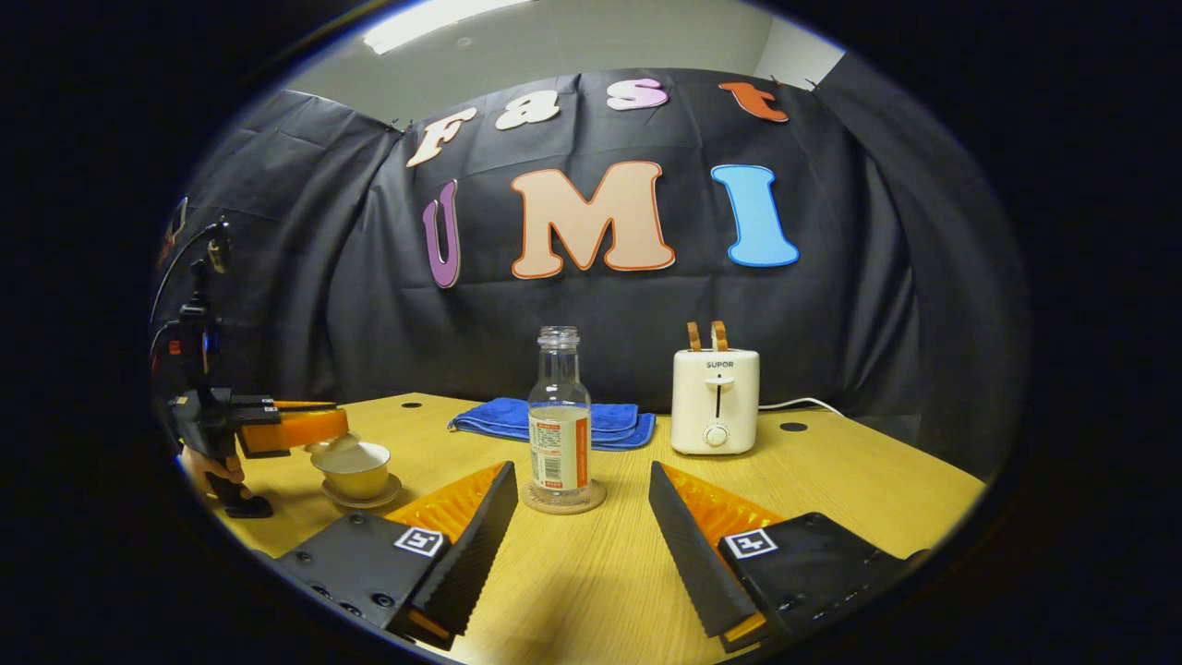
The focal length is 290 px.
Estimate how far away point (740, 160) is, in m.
0.508
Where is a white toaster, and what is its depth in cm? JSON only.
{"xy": [716, 375], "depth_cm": 35.4}
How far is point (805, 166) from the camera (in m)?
0.452
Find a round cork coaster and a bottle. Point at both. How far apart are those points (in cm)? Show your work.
Round cork coaster: at (593, 495), depth ≈ 27.2 cm
Bottle: at (560, 400), depth ≈ 25.5 cm
Gap across the image ≈ 12.8 cm
Depth gap = 27.2 - 25.5 = 1.7 cm
Total distance = √(gap across the image² + depth gap²) = √(12.8² + 1.7²) = 12.9 cm
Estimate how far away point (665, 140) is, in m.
0.553
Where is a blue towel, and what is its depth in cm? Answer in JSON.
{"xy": [499, 418], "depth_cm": 52.0}
